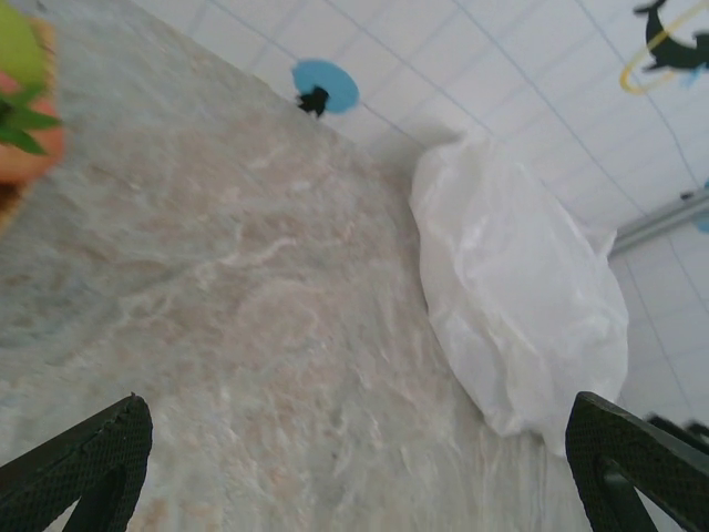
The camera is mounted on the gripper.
vertical offset, wrist-cam image, gripper line to the blurred green-and-orange fruit located at <24, 100>
Give it in cm. Tell me briefly. Answer: Just 5 centimeters up.
Operator question: is the blurred green-and-orange fruit located at <24, 100> on the right of the gripper? (Y/N) Answer: N
How far must the jaws travel forward to reach the level of the blurred green-and-orange fruit located at <24, 100>? Give it in cm. Tell me briefly. Answer: 13 centimeters.
